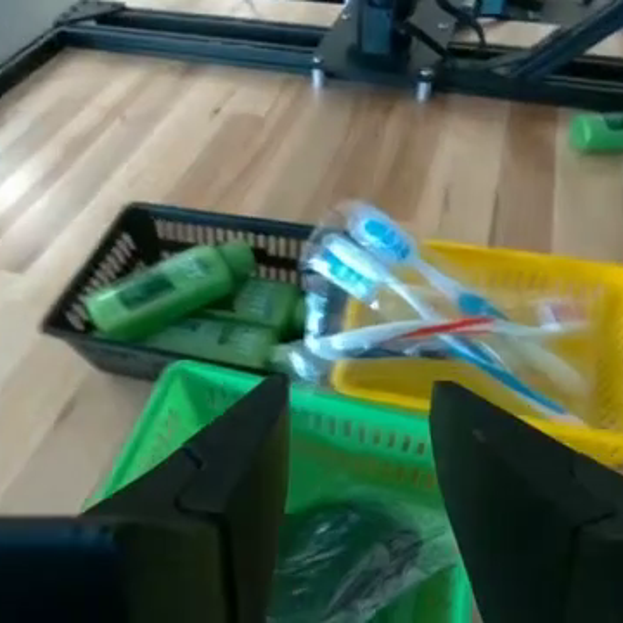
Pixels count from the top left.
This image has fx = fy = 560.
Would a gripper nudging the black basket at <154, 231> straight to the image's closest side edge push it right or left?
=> left
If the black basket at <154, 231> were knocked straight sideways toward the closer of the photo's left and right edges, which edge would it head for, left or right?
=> left
